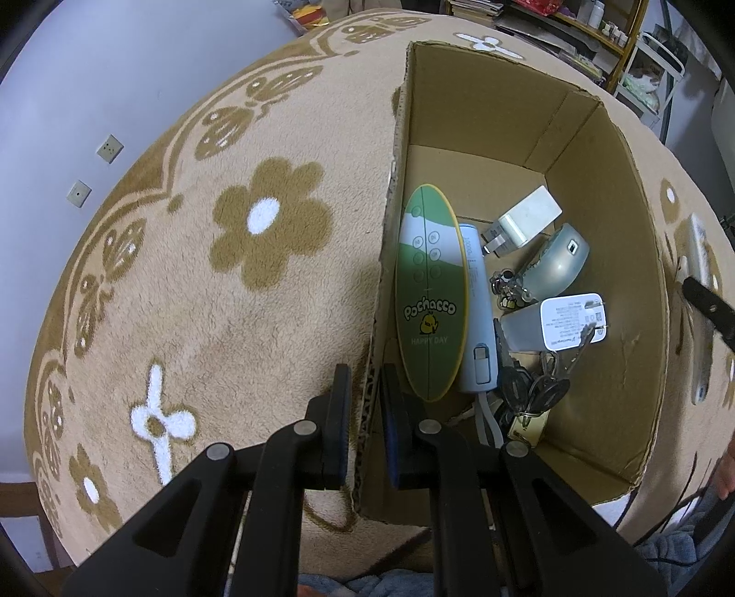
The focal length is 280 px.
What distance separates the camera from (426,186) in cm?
18.7

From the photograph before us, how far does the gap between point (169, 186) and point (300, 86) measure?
19.7cm

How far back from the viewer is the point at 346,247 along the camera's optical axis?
0.206 m

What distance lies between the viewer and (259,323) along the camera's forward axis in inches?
7.82

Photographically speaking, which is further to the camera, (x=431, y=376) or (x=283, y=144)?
(x=283, y=144)

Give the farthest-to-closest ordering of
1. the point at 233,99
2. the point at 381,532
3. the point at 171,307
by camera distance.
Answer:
1. the point at 233,99
2. the point at 171,307
3. the point at 381,532

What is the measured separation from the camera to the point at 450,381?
0.155 meters

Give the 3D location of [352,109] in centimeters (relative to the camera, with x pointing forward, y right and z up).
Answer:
(24.3, -1.1, 19.5)

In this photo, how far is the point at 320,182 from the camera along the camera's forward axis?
0.730 feet

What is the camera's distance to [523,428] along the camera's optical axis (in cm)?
15.8

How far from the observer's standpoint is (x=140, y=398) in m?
0.192

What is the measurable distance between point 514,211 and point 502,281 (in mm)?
49

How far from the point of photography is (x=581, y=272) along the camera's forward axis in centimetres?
15.8

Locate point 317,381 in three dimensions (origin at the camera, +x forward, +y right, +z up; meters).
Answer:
(0.186, -0.031, -0.055)

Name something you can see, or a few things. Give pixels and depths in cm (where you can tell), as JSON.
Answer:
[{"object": "green surfboard-shaped remote", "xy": [430, 294], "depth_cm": 16.5}, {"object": "grey mouse", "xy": [558, 267], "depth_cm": 14.0}, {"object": "light blue power bank", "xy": [478, 322], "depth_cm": 16.2}, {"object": "open cardboard box", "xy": [391, 193]}]

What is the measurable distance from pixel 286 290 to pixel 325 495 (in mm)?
156

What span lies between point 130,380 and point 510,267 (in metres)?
0.351

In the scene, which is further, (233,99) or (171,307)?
(233,99)
